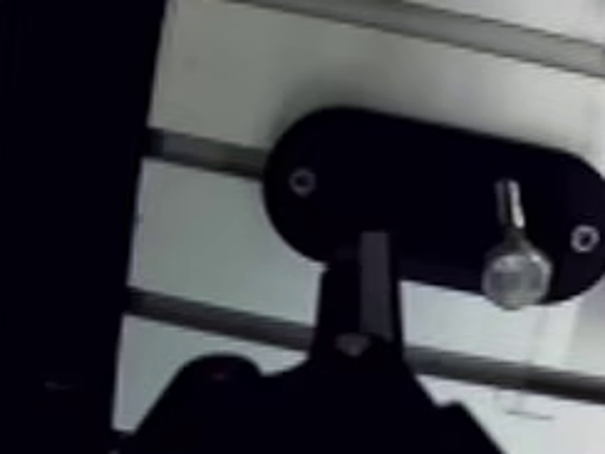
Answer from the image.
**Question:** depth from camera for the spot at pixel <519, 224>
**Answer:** Depth: 24.1 cm.

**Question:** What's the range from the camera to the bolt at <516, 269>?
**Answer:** Around 22.4 cm.

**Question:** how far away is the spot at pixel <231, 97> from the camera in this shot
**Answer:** The spot at pixel <231, 97> sits about 27.3 cm away.

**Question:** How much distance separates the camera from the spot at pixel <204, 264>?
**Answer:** Depth: 28.6 cm.

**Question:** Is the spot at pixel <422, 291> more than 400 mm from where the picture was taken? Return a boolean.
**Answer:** False

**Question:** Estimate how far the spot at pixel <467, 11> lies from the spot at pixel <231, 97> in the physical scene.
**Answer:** About 7.2 cm apart.

